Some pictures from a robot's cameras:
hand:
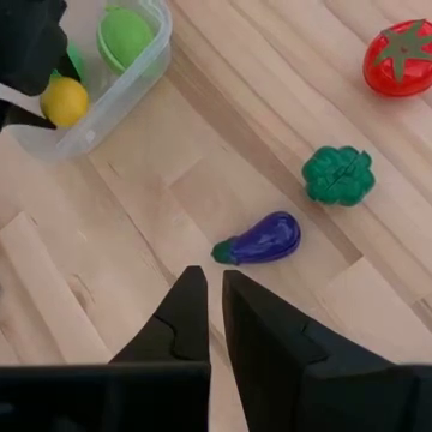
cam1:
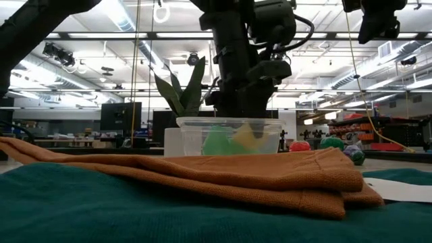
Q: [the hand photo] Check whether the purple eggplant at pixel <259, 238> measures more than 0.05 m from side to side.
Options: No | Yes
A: No
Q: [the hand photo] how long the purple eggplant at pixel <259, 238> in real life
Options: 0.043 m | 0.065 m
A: 0.065 m
